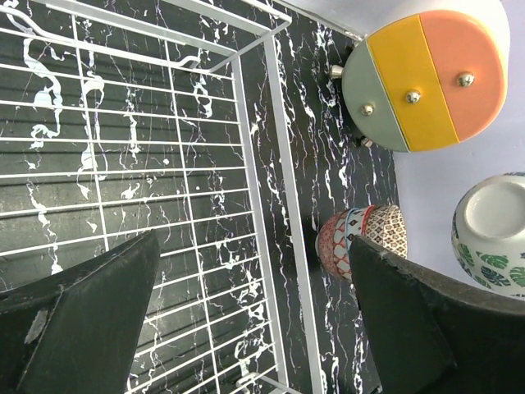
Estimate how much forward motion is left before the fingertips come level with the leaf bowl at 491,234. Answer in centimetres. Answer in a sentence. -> In the pointing direction, the distance still to close between the jaws and the leaf bowl at 491,234 is 6.8 cm.
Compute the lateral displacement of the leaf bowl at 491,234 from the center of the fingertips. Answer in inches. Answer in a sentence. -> The left-right offset of the leaf bowl at 491,234 with respect to the end effector is 7.8 in right.
